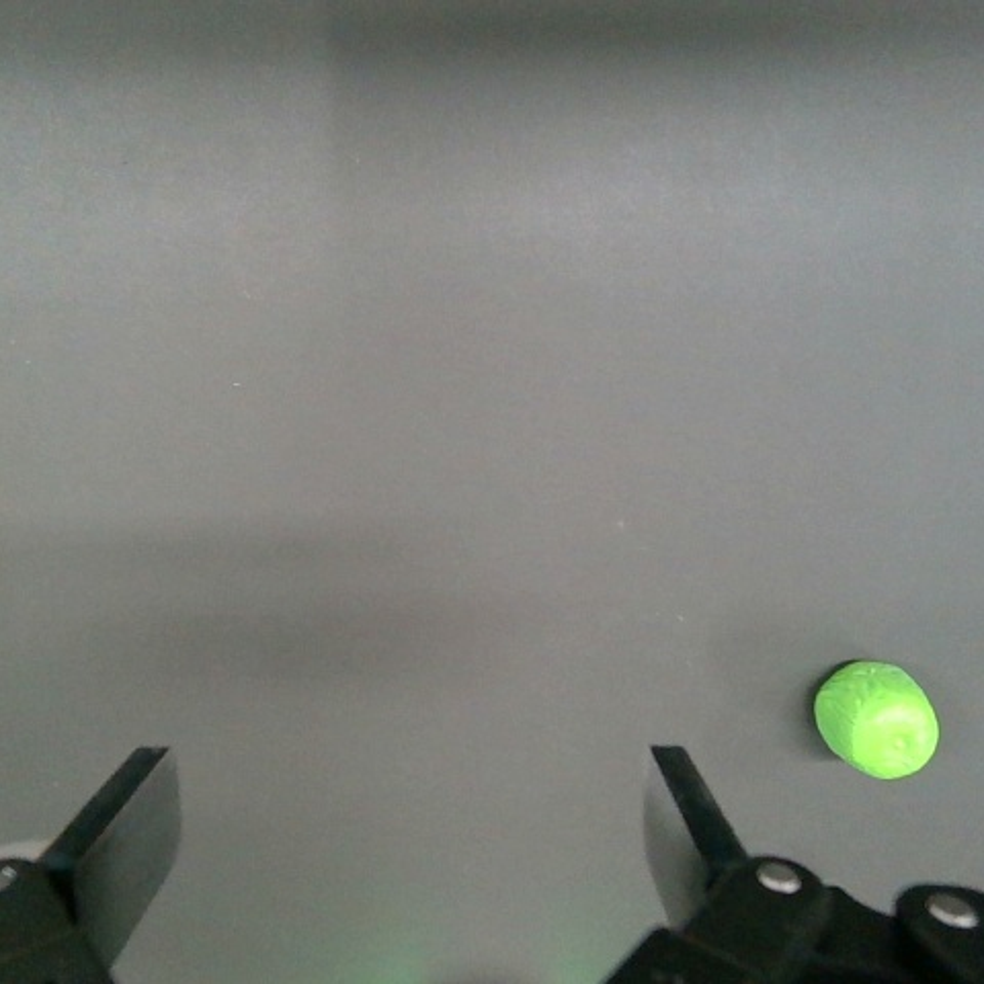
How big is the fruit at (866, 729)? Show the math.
True size ≈ 7.5 cm
Edge pixels: (838, 758), (915, 681)
Apparent size = √((915 - 838)² + (758 - 681)²) = 109 px
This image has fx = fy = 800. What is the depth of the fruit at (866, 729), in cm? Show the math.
Depth = focal length · true size / apparent size = 800 · 7.5 / 109 = 55.0 cm
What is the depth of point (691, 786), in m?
0.129
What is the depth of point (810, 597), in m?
0.581
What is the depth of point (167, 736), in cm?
62.8
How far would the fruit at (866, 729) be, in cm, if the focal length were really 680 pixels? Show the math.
Depth = focal length · true size / apparent size = 680 · 7.5 / 109 = 46.8 cm
